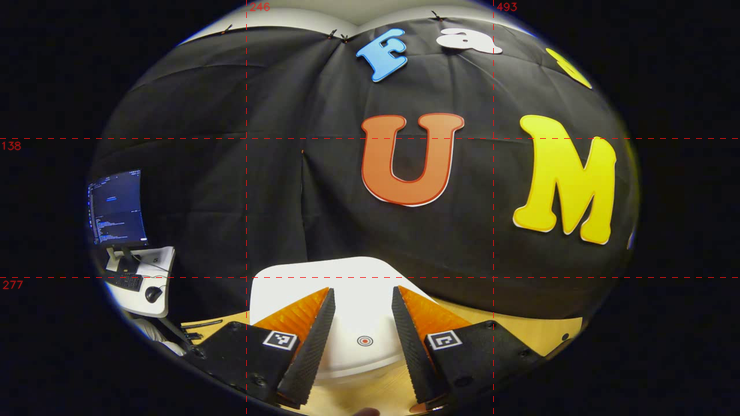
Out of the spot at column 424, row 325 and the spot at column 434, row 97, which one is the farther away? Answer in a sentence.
The spot at column 434, row 97 sits farther back.
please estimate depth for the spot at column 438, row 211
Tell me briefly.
Depth: 42.7cm.
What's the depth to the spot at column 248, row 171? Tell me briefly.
Maybe 56.4cm.
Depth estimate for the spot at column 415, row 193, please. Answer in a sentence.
Its depth is about 45.5cm.
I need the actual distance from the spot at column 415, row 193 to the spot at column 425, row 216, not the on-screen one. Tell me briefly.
7.1cm
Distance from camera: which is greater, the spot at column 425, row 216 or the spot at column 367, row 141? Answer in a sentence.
The spot at column 367, row 141 is deeper.
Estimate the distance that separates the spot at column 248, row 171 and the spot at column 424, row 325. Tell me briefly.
Around 72.3cm, point to point.
